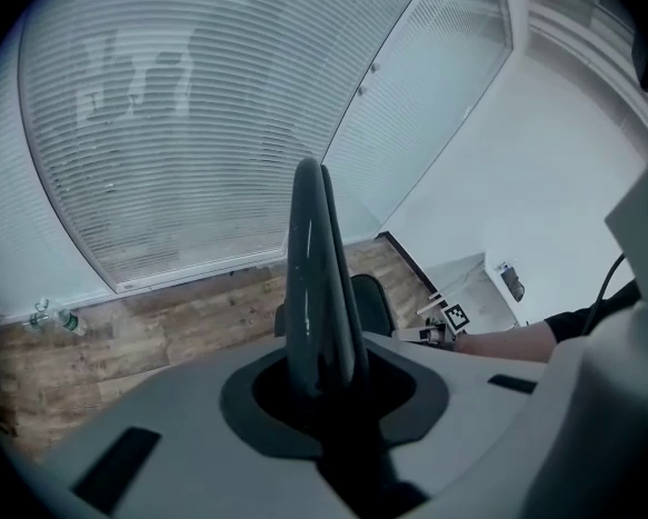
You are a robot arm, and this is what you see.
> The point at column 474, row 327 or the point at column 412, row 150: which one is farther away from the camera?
It's the point at column 474, row 327.
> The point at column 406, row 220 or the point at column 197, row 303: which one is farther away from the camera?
It's the point at column 406, row 220.
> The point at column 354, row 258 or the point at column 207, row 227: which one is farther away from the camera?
It's the point at column 354, row 258.
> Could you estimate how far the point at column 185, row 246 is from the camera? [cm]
Approximately 75.5 centimetres.
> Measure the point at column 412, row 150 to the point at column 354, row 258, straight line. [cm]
I'd say 108.9 centimetres.
